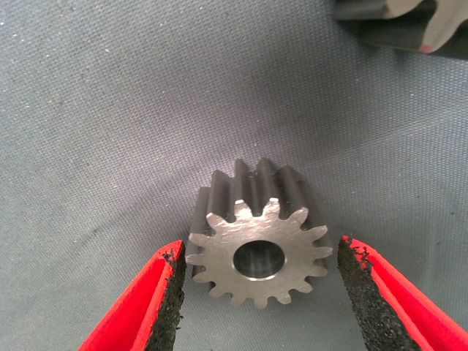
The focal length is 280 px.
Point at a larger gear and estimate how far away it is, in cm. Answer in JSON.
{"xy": [252, 237], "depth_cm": 7.6}
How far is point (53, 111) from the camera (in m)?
0.082
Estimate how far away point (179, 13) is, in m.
0.071
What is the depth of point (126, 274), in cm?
11.2
